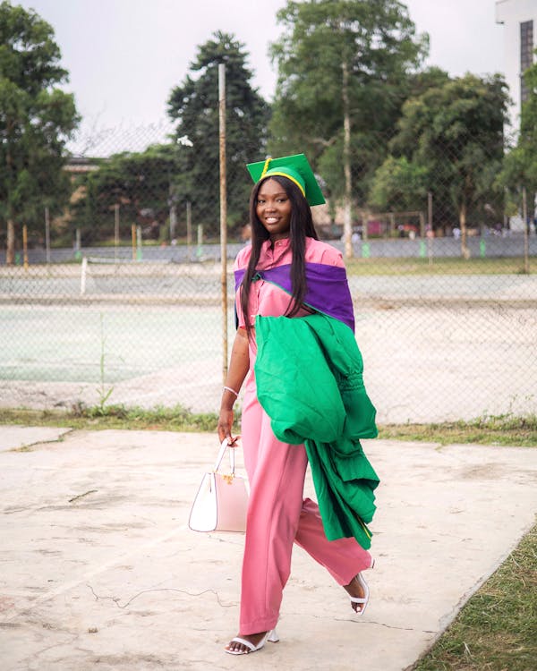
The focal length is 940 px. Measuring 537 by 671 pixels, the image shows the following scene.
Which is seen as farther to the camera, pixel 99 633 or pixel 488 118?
pixel 488 118

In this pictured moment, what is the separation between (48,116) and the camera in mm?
9180

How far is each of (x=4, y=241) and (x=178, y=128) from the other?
10.1ft

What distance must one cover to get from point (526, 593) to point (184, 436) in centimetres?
384

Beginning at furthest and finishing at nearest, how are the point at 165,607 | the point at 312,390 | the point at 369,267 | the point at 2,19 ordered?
the point at 369,267
the point at 2,19
the point at 165,607
the point at 312,390

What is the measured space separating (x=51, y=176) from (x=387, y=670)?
727 cm

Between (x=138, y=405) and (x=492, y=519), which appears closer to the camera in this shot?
(x=492, y=519)

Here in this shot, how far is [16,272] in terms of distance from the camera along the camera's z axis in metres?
10.4

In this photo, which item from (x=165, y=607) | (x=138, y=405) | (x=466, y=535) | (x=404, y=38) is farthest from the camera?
(x=404, y=38)

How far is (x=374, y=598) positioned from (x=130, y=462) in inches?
112

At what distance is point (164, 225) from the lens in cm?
1046

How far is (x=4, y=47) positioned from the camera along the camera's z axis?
32.7 feet

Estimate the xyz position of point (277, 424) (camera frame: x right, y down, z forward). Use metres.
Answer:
(0.03, 0.29, 3.05)

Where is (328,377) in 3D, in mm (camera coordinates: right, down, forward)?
(201, 138, 3121)

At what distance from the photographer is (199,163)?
8.71 m

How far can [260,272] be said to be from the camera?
337 centimetres

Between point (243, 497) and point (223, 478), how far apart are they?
4.1 inches

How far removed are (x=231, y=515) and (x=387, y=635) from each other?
0.70m

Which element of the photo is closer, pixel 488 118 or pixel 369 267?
pixel 488 118

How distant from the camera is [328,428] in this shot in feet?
10.1

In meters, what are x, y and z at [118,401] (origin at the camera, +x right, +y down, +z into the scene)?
(-1.47, 0.64, 9.20)

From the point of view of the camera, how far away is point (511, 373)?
33.9 feet

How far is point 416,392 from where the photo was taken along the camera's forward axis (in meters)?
9.45
